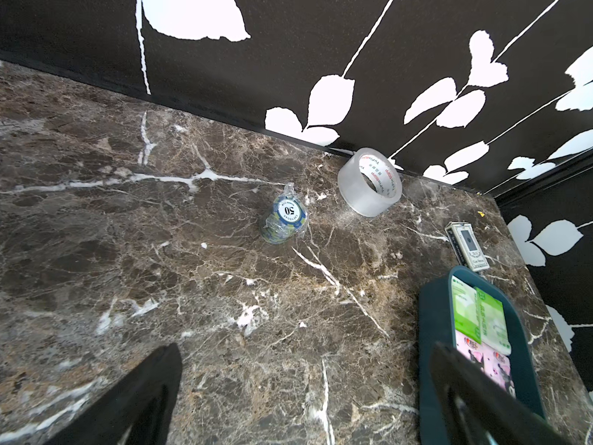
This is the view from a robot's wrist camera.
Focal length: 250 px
[request] Looking at the image, how far left or right of the fingertips is the translucent grey tape roll, in mm? Roughly is fine.
[reply] 91 millimeters to the right, more or less.
[request] The translucent grey tape roll — how far ahead of the fingertips along the approach axis, in mm? Roughly is fine.
[reply] Approx. 290 millimeters.
